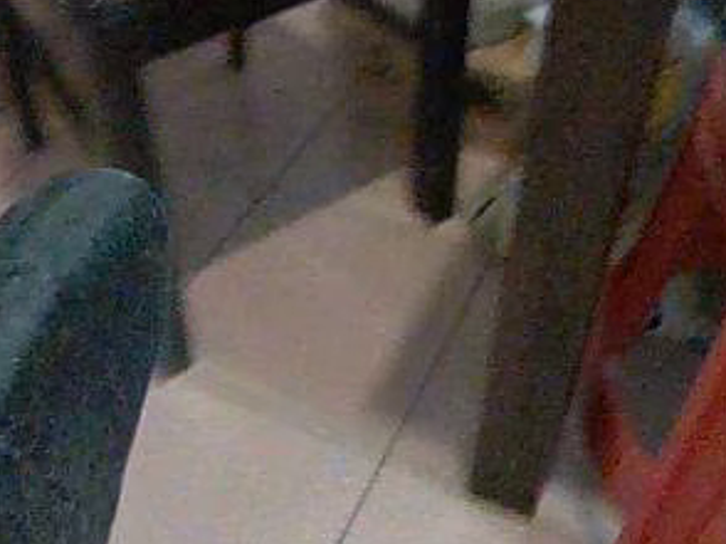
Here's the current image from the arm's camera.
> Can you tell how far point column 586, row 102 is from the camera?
562 mm
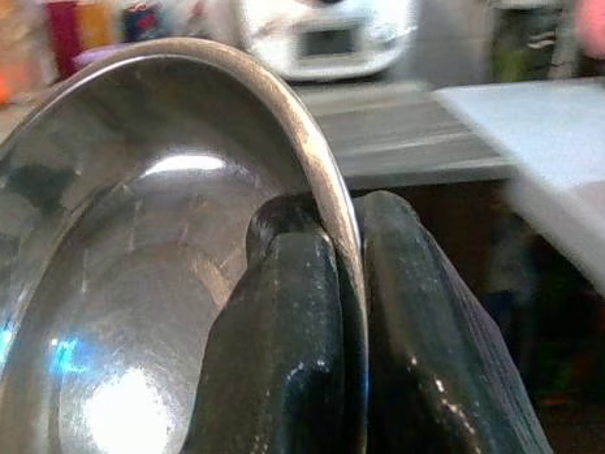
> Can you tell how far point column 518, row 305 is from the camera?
880 mm
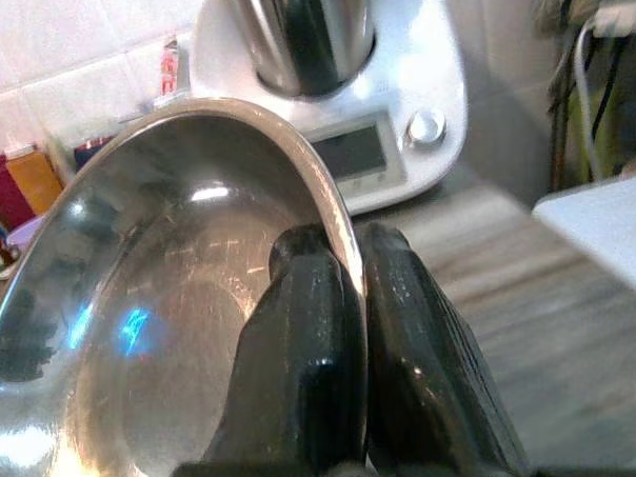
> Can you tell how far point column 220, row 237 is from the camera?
160 mm
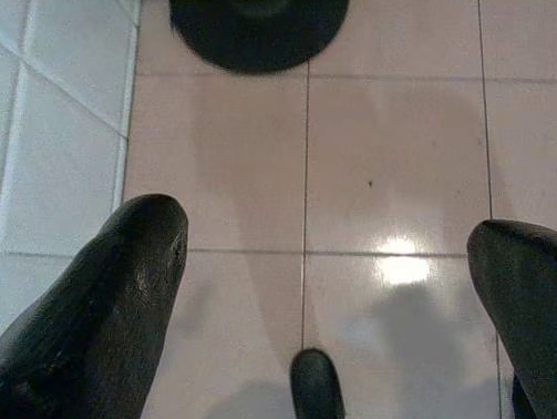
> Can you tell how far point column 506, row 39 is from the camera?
680 mm
